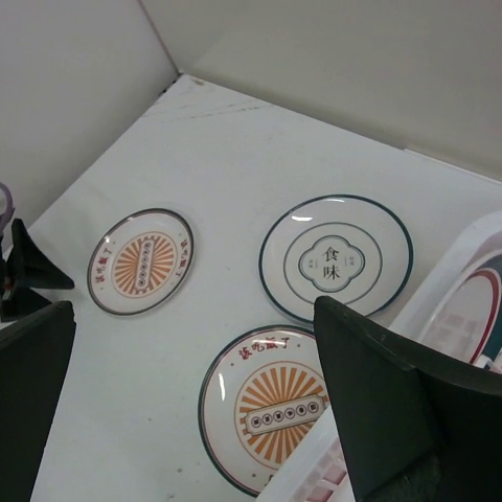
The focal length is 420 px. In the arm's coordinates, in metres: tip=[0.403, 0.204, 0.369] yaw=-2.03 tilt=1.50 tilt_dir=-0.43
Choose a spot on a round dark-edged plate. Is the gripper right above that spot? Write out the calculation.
Round dark-edged plate: pixel (263, 396)
Spot straight below the gripper: (320, 457)
Offset right in the picture: about -0.051 m
Offset up in the picture: about 0.065 m
Picture right, in the arm's axes = (cos(yaw), sin(yaw)) = (cos(-2.03), sin(-2.03)) = (-0.443, -0.896)
Picture up, in the arm's axes = (-sin(yaw), cos(yaw)) = (0.896, -0.443)
Move = offset right * picture right + offset up * picture up = -0.051 * (-0.443, -0.896) + 0.065 * (0.896, -0.443) = (0.081, 0.017) m
Target = tip + move = (0.403, 0.204) + (0.081, 0.017) = (0.484, 0.221) m
Distance to move = sqrt(0.081^2 + 0.017^2) = 0.083 m
Lined up (within 0.02 m)? 0.083 >= 0.02, so no
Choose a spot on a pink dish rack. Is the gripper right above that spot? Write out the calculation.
Pink dish rack: pixel (314, 475)
Spot straight below the gripper: (320, 457)
Offset right in the picture: about 0.009 m
Offset up in the picture: about -0.031 m
Picture right, in the arm's axes = (cos(yaw), sin(yaw)) = (cos(-2.03), sin(-2.03)) = (-0.443, -0.896)
Picture up, in the arm's axes = (-sin(yaw), cos(yaw)) = (0.896, -0.443)
Move = offset right * picture right + offset up * picture up = 0.009 * (-0.443, -0.896) + (-0.031) * (0.896, -0.443) = (-0.032, 0.006) m
Target = tip + move = (0.403, 0.204) + (-0.032, 0.006) = (0.371, 0.210) m
Distance to move = sqrt((-0.032)^2 + 0.006^2) = 0.033 m
Lined up (within 0.02 m)? 0.033 >= 0.02, so no
